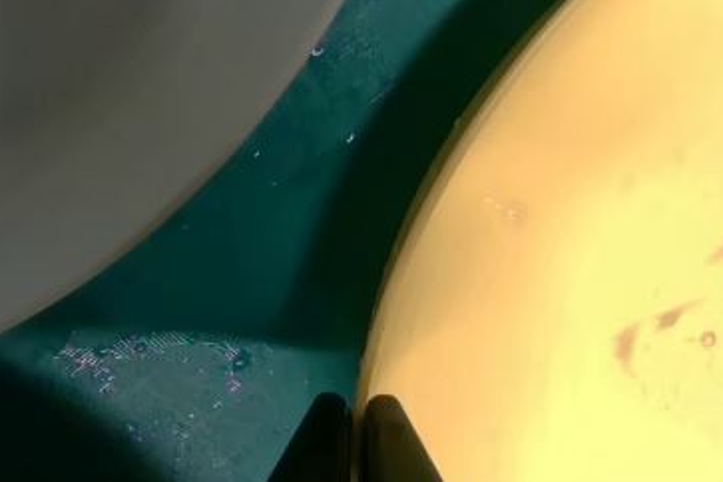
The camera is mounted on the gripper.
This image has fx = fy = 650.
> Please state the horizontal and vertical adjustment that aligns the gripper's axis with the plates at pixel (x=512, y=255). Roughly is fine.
27 millimetres to the right and 17 millimetres up to line up with the plates at pixel (x=512, y=255).
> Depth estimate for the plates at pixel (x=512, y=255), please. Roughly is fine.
That's 107 millimetres.
